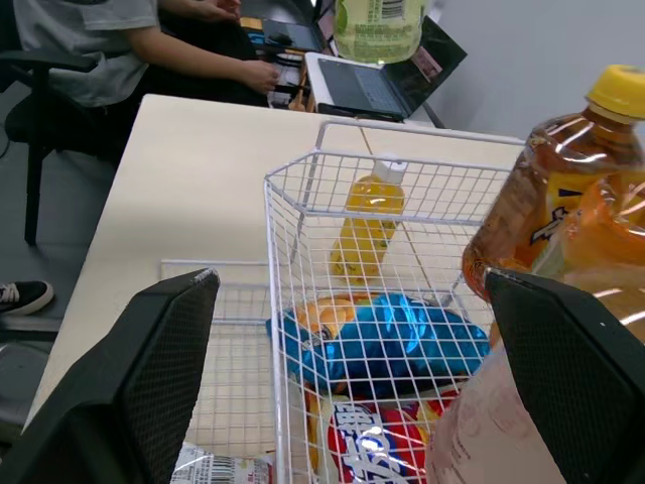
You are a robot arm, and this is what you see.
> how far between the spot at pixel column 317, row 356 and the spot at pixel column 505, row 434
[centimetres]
15.7 centimetres
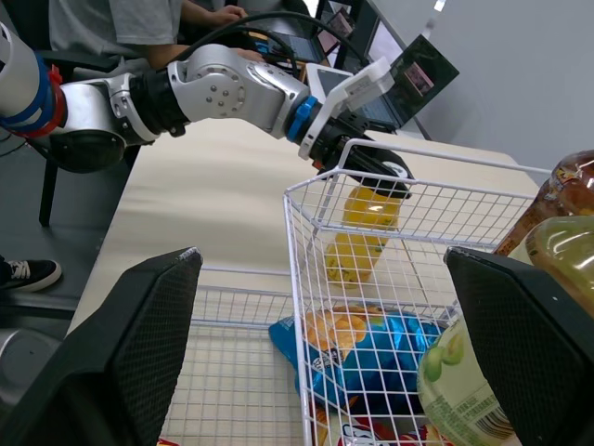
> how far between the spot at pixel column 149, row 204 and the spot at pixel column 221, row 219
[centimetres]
8.9 centimetres
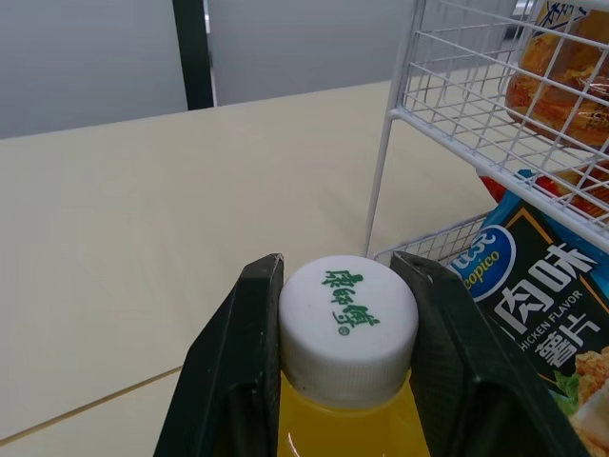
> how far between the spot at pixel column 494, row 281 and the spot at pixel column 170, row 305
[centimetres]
19.9 centimetres
